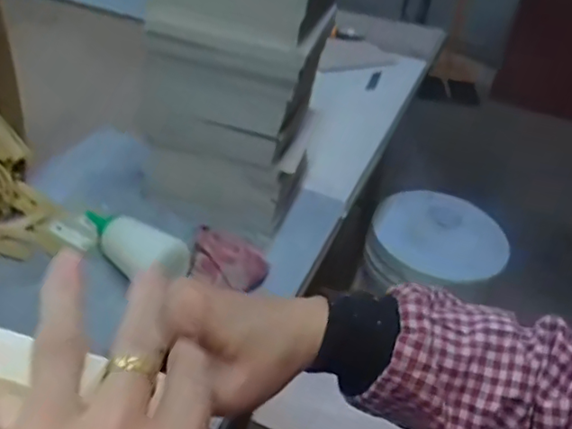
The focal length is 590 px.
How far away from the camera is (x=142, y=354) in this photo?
222 millimetres

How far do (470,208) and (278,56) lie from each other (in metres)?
0.872

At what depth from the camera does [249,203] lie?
0.734 meters

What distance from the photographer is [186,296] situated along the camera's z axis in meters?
0.321

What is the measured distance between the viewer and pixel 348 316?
357mm

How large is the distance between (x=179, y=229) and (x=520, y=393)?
50.3cm

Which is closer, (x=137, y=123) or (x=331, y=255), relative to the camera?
(x=137, y=123)

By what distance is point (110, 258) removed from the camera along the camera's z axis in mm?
661

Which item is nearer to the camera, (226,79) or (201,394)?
(201,394)

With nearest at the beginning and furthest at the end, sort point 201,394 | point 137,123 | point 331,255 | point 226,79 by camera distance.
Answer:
1. point 201,394
2. point 226,79
3. point 137,123
4. point 331,255

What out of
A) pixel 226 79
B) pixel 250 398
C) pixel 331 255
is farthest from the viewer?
pixel 331 255

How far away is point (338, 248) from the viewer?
6.165ft

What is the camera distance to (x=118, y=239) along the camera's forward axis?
656 millimetres

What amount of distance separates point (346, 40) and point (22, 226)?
910 millimetres

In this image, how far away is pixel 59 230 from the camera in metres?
0.704

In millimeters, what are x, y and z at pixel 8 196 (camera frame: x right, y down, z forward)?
(-323, -21, 691)

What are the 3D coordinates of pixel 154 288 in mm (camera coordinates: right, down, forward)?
(-57, 32, 260)

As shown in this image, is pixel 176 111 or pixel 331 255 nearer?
pixel 176 111

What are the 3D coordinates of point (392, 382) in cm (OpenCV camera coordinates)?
(6.2, 9.8, 34.9)

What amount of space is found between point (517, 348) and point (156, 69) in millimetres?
460

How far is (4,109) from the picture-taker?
698 mm

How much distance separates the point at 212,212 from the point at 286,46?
0.813 feet

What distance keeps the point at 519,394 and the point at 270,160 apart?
40.1 cm
